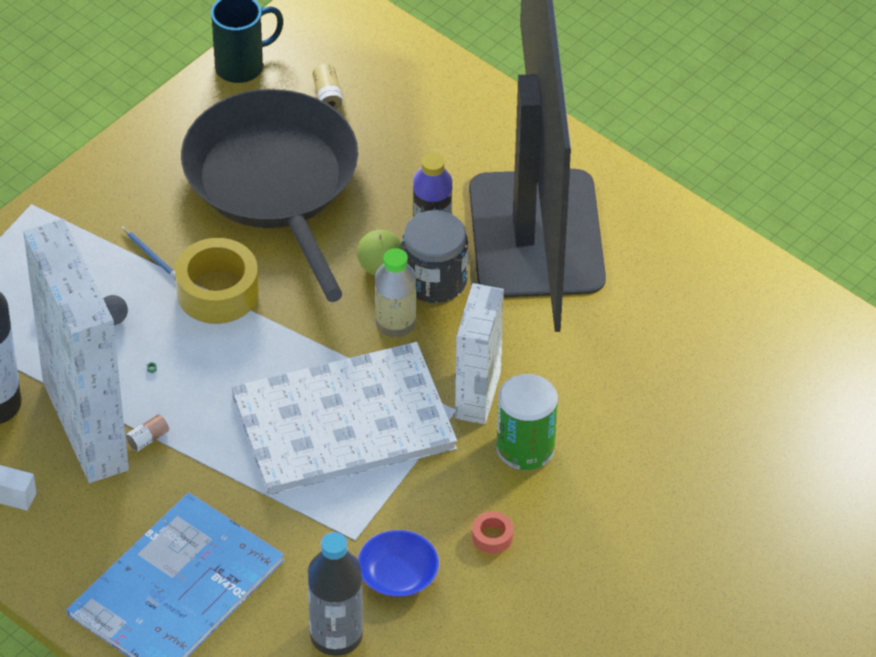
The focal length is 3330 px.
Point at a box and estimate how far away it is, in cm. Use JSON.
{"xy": [478, 353], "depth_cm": 415.0}
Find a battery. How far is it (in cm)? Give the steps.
Position in the image: (147, 432)
Edge pixels: (129, 444), (165, 421)
Apparent size = √((165 − 129)² + (444 − 421)²) = 43 px
True size ≈ 5.5 cm
Distance = focal length × true size / apparent size = 3330 × 5.5 / 43 = 425.9 cm
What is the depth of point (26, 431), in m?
4.243
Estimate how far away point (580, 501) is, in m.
4.178
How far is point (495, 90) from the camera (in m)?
4.635
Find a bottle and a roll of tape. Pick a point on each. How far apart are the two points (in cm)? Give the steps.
Bottle: at (335, 598), depth ≈ 393.3 cm
Roll of tape: at (220, 300), depth ≈ 432.2 cm
Gap across the image ≈ 38.9 cm
Depth gap = 432.2 − 393.3 = 38.9 cm
Total distance = √(gap across the image² + depth gap²) = √(38.9² + 38.9²) = 55.0 cm
